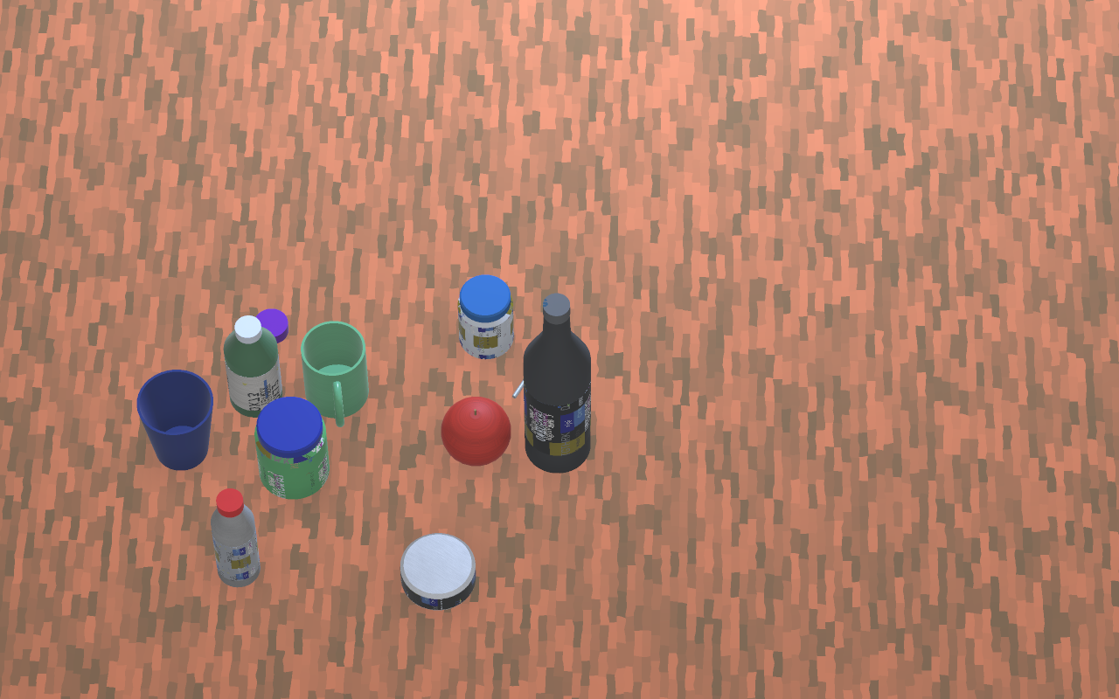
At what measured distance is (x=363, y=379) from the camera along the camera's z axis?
5.066 meters

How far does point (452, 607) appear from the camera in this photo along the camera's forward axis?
496.1 centimetres

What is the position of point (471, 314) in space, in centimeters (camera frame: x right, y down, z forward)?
(-10.1, -4.0, 506.5)

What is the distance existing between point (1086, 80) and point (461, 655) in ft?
3.570

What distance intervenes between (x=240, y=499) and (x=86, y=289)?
0.456 meters

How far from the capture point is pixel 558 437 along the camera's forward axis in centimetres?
499.0

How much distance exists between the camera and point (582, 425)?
4994 mm

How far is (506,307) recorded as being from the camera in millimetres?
5069

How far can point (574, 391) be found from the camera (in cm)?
491.7

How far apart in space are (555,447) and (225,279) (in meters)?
0.477

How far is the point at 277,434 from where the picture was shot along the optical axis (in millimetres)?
4964

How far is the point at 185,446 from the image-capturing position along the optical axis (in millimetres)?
5002

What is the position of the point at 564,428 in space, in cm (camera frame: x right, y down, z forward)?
(0.5, 8.9, 497.5)

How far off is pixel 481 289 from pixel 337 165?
1.021 feet
